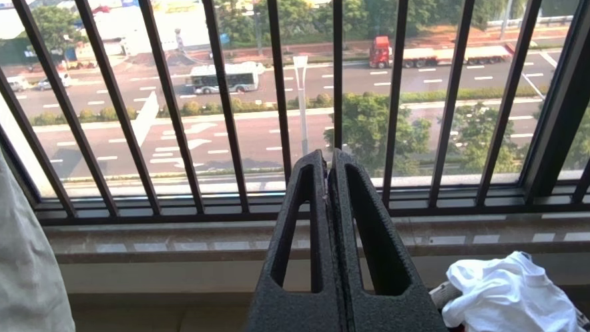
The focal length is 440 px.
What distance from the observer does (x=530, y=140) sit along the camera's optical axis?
1.100 meters

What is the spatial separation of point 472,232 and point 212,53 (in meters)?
0.793

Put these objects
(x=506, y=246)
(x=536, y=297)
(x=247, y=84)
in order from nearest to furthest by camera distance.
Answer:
(x=536, y=297), (x=247, y=84), (x=506, y=246)

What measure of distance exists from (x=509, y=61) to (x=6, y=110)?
3.790ft

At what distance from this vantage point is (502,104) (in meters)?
0.991

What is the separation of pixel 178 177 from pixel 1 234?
571 mm

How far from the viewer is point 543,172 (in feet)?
3.665

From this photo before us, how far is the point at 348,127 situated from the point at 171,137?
17.07 inches

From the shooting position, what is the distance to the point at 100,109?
102.7 centimetres

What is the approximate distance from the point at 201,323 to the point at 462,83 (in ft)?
3.168

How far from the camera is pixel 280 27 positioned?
2.929ft

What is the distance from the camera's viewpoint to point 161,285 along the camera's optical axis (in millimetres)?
1291

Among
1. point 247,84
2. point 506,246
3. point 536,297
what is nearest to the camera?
point 536,297

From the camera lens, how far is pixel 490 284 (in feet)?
2.825

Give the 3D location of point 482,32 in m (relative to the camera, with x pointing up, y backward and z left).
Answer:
(0.269, -0.898, -0.378)

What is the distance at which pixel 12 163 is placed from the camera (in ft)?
3.886

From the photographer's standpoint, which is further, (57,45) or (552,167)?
(552,167)

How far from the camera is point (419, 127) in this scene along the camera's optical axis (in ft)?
3.456

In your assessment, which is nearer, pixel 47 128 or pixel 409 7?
pixel 409 7

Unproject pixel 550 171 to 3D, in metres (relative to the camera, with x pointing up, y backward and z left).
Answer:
(-0.014, -1.117, -0.647)

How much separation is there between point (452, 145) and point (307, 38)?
460mm

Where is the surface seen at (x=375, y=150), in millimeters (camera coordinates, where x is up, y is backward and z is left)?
(38, -1102, -199)
